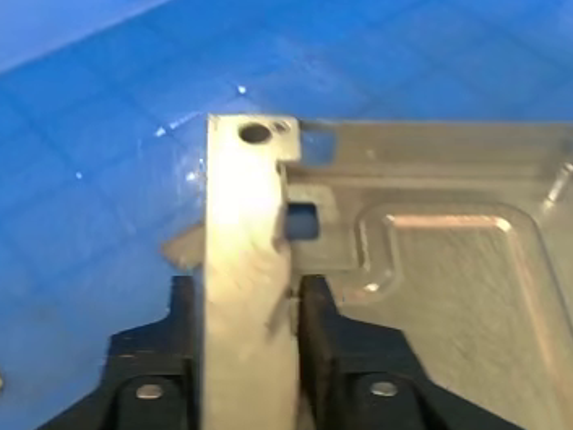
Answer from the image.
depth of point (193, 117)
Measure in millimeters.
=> It's about 412 mm away.
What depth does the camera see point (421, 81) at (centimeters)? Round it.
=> Roughly 44 cm.
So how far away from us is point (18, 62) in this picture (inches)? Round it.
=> That's 17 in.
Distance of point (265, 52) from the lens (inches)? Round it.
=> About 18 in.
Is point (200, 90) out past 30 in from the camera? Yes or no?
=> No
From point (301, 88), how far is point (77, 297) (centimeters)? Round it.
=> Straight line: 20 cm.
